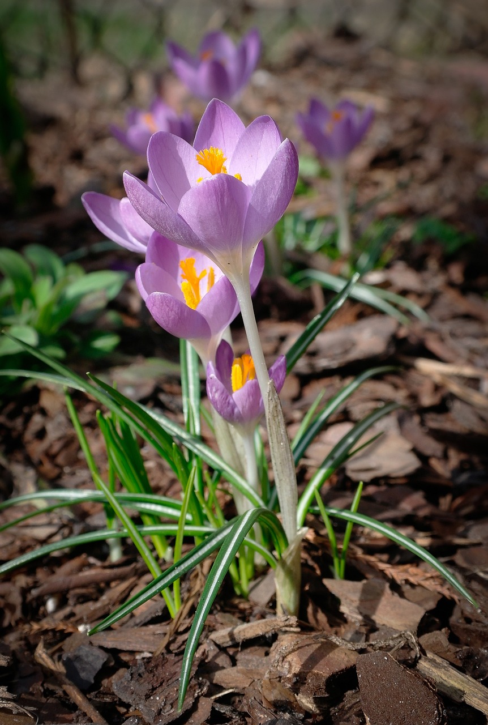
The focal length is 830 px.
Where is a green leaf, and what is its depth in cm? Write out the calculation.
Location: (405, 544)
Opposite edges: (325, 506), (478, 605)
Size in the image = √((478 - 325)² + (605 - 506)²) = 182 px
Real size ≈ 6.6 cm
Distance = focal length × real size / size in the image = 830 × 6.6 / 182 = 30.1 cm
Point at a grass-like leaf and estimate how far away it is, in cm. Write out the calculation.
Location: (218, 579)
Opposite edges: (179, 709), (259, 509)
Size in the image = √((259 - 179)² + (709 - 509)²) = 215 px
Real size ≈ 7.1 cm
Distance = focal length × real size / size in the image = 830 × 7.1 / 215 = 27.4 cm
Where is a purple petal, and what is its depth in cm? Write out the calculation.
Location: (272, 193)
Opposite edges: (248, 246), (293, 145)
Size in the image = √((293 - 248)² + (246 - 145)²) = 111 px
Real size ≈ 3.3 cm
Distance = focal length × real size / size in the image = 830 × 3.3 / 111 = 24.7 cm
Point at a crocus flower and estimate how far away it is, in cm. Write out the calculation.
Location: (218, 186)
Opposite edges: (153, 227), (291, 143)
Size in the image = √((291 - 153)² + (227 - 143)²) = 162 px
Real size ≈ 5.0 cm
Distance = focal length × real size / size in the image = 830 × 5.0 / 162 = 25.6 cm
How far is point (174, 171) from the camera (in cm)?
26.5
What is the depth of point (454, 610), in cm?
34.4
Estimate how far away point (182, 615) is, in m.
0.34
